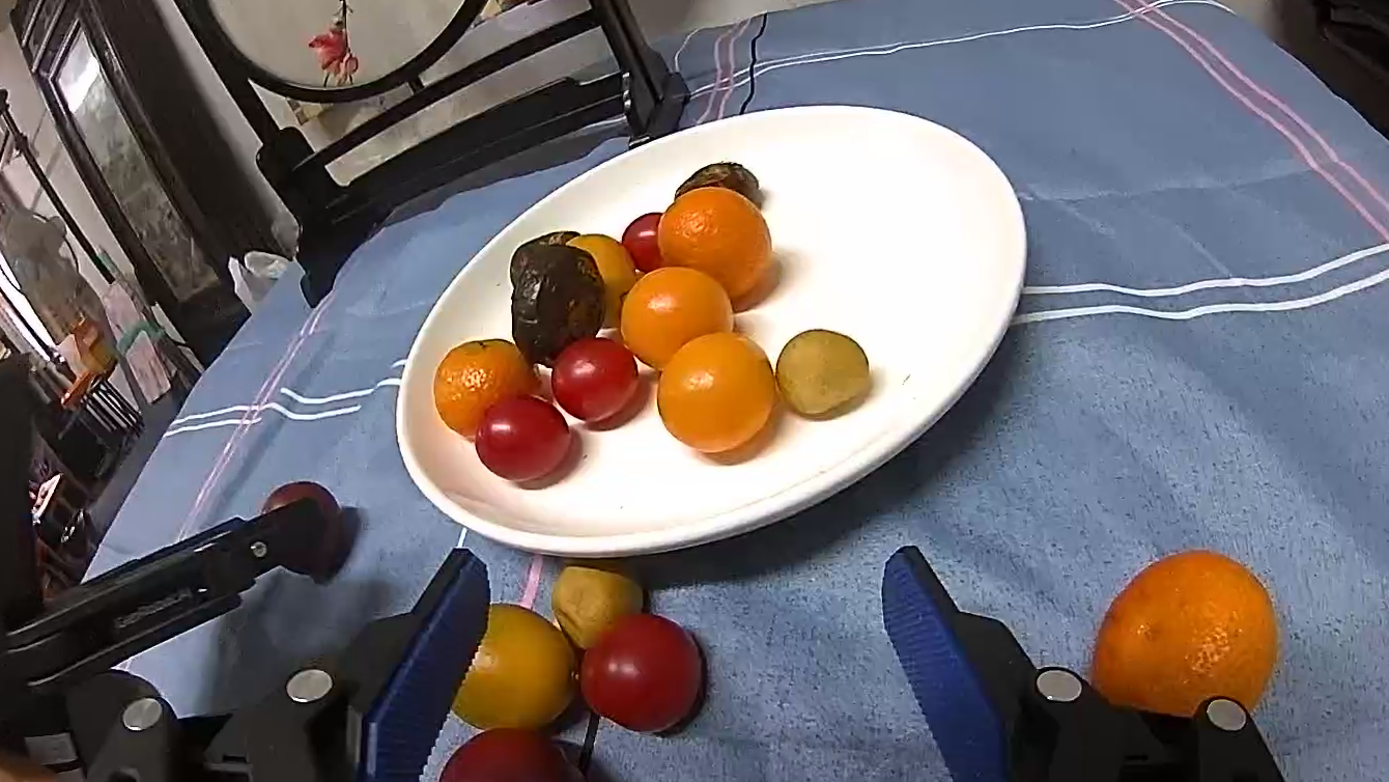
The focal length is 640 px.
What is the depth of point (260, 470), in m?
0.327
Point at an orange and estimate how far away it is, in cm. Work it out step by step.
Position in the image: (715, 397)
Edges: (660, 412), (773, 374)
Span in pixels = sqrt((773 - 660)^2 + (412 - 374)^2) = 119 px
Actual span ≈ 3.6 cm
Distance from the camera = focal length * actual span / span in pixels = 640 * 3.6 / 119 = 19.4 cm
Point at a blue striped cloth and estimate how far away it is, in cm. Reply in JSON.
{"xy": [1228, 369], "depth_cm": 14.7}
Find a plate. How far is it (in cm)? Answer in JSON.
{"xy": [894, 224], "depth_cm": 24.8}
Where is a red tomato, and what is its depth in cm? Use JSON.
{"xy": [641, 673], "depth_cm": 14.2}
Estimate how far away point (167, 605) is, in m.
0.139
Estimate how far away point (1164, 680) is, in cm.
8.5
